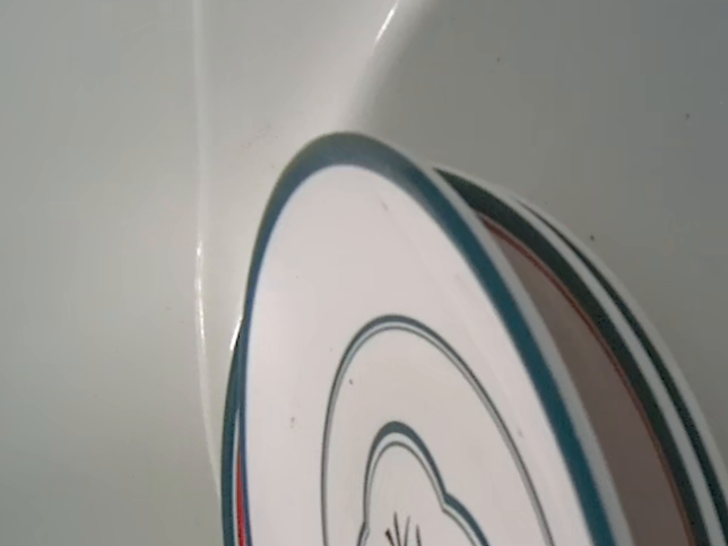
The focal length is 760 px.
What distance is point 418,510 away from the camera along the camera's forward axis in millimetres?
141

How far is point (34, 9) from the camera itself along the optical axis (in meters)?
0.186

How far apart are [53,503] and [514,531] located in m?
0.172

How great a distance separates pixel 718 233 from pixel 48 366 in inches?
7.52

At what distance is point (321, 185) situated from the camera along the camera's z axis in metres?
0.153

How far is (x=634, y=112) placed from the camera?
128 mm

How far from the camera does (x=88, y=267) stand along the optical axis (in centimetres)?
23.8

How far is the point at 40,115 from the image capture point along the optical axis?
0.677ft

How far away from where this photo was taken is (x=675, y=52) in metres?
0.119

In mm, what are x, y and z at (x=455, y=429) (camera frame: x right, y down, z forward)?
(14, 23, 122)

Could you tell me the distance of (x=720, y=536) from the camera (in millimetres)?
95

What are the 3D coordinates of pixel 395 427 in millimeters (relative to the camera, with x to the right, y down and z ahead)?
(6, 27, 145)

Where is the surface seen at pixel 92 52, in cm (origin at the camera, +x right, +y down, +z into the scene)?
(-5.0, -3.9, 19.4)

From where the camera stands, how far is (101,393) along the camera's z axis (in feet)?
0.814

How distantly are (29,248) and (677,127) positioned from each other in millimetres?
170
